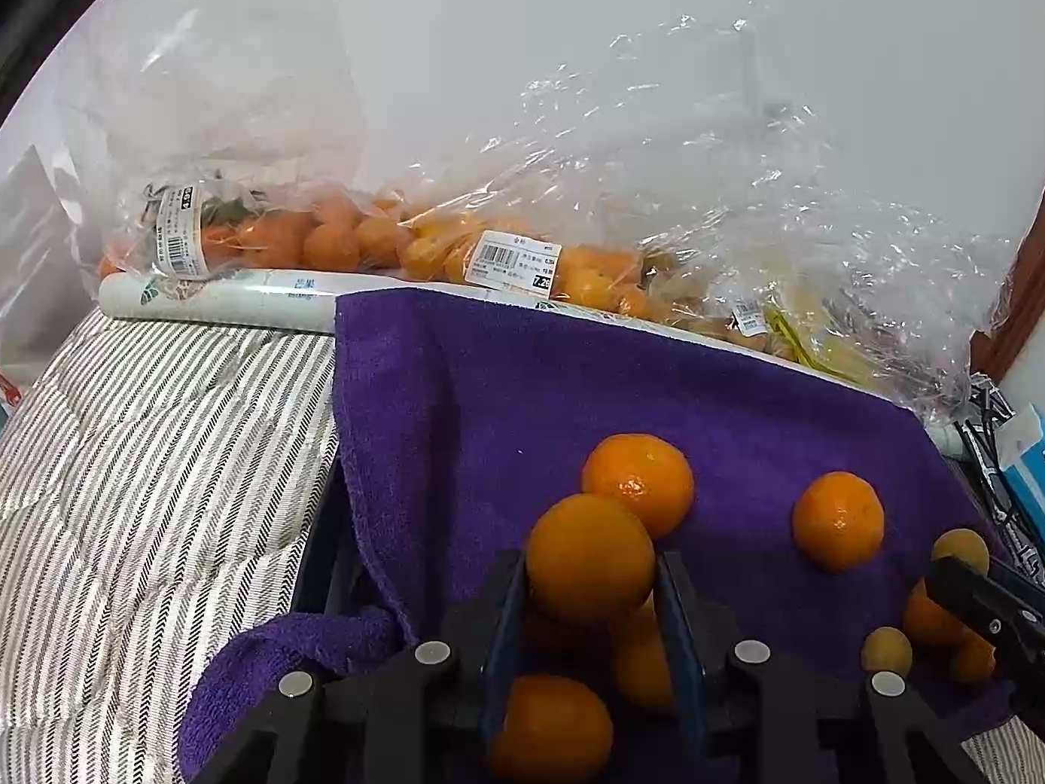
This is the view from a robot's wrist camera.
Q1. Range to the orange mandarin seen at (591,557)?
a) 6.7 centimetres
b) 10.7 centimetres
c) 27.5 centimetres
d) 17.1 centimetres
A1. b)

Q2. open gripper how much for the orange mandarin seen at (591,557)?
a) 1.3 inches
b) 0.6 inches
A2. a)

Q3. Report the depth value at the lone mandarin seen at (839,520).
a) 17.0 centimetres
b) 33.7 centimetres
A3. a)

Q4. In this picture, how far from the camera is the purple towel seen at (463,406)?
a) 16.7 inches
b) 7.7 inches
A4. b)

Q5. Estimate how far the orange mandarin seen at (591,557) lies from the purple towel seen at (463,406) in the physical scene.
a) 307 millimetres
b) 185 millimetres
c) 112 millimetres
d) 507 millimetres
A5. c)

